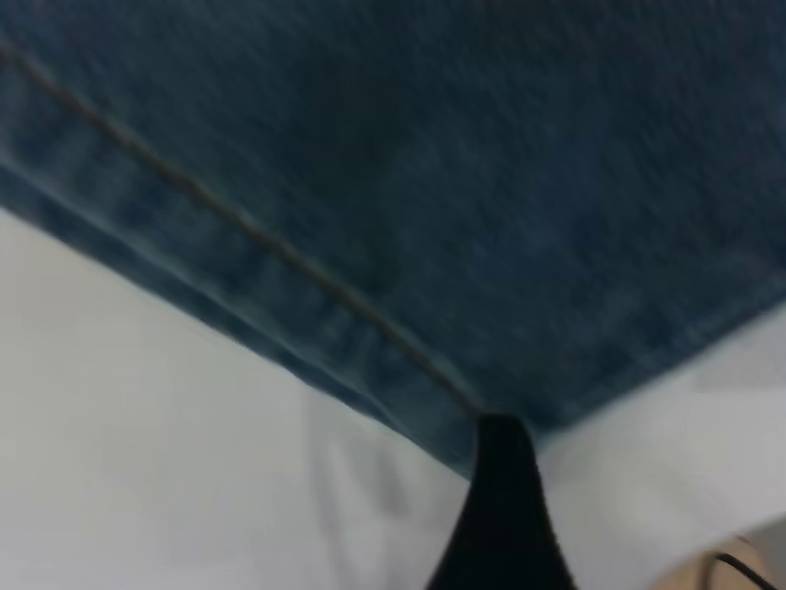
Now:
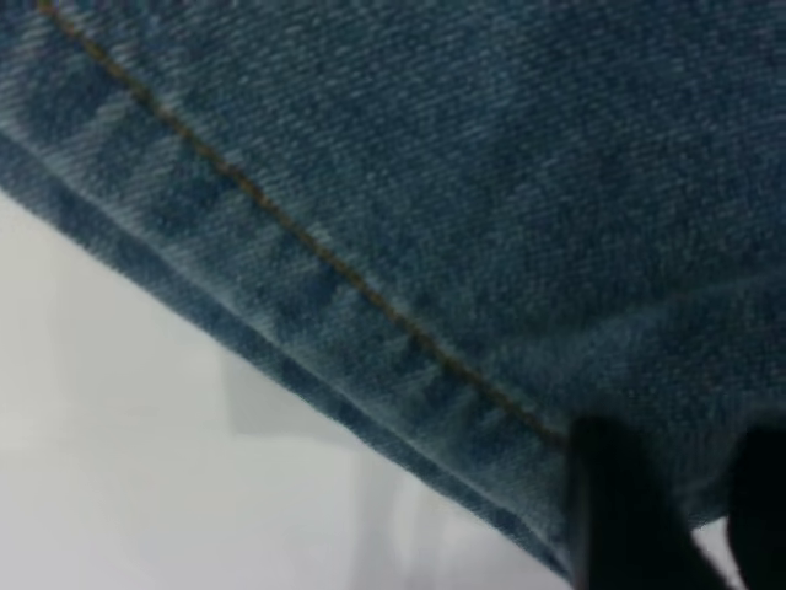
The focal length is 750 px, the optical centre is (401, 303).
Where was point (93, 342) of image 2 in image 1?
[91, 325]
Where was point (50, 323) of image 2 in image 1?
[57, 315]
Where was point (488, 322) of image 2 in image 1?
[371, 270]
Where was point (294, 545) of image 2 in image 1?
[263, 469]
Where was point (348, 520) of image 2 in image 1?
[301, 442]
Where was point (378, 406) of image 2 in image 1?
[304, 341]
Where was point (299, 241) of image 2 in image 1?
[229, 229]
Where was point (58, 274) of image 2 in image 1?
[59, 277]
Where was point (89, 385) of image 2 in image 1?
[90, 360]
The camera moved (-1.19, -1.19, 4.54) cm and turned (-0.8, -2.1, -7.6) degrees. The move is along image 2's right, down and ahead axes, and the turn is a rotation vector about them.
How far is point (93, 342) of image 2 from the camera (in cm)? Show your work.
Same point in image 1: (91, 325)
Lens distortion: small
Corrected for the turn = (91, 325) rotated by (0.8, 2.1, 7.6) degrees = (123, 276)
Shift in y = 276 − 342 = -66 px
Pixels from centre = 276 − 303 = -27 px
Depth = (focal length × move down − pixels from centre × move ahead) / shift = (750 × (-1.19) − (-27) × 4.54) / (-66) = (-892.5 − (-122.58)) / (-66) = -769.92 / (-66) = 11.7 cm
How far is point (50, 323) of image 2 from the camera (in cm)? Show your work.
Same point in image 1: (57, 315)
Lens distortion: small
Corrected for the turn = (57, 315) rotated by (0.8, 2.1, 7.6) degrees = (92, 261)
Shift in y = 261 − 323 = -62 px
Pixels from centre = 261 − 303 = -42 px
Depth = (focal length × move down − pixels from centre × move ahead) / shift = (750 × (-1.19) − (-42) × 4.54) / (-62) = (-892.5 − (-190.68)) / (-62) = -701.82 / (-62) = 11.3 cm
